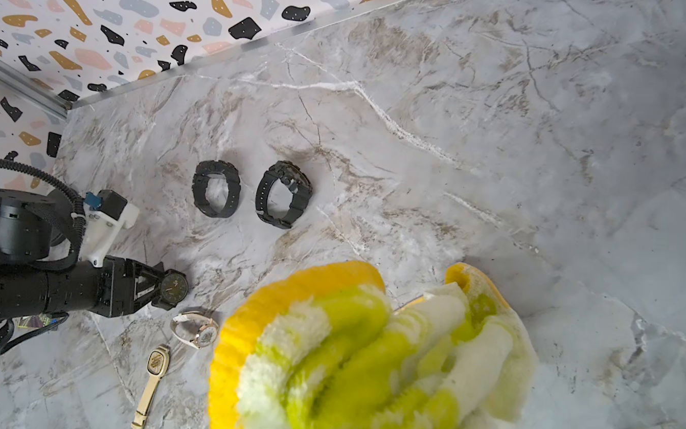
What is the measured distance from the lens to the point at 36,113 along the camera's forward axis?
75.8 cm

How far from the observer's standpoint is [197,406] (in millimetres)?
419

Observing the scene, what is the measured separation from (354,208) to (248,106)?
262mm

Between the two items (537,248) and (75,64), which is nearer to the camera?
(537,248)

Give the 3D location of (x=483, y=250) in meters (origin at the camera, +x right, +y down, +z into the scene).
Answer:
(0.145, 0.037, 0.370)

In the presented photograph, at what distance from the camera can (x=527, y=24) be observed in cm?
43.9

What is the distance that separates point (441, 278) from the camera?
0.373 metres

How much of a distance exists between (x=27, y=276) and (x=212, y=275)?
0.205 m

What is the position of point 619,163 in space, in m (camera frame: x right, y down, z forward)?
(0.264, -0.044, 0.356)

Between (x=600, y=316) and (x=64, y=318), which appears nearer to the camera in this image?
(x=600, y=316)

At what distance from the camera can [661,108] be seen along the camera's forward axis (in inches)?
14.21

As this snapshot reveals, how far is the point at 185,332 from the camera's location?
1.517ft

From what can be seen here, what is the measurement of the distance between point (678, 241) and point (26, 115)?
1.112 metres

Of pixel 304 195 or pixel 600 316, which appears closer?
pixel 600 316

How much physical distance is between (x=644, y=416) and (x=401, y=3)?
514mm

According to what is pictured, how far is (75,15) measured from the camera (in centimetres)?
59.5

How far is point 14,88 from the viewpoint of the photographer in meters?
0.716

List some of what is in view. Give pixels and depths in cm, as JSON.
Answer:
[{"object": "black round-dial wristwatch", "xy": [173, 287], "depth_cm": 46.3}]
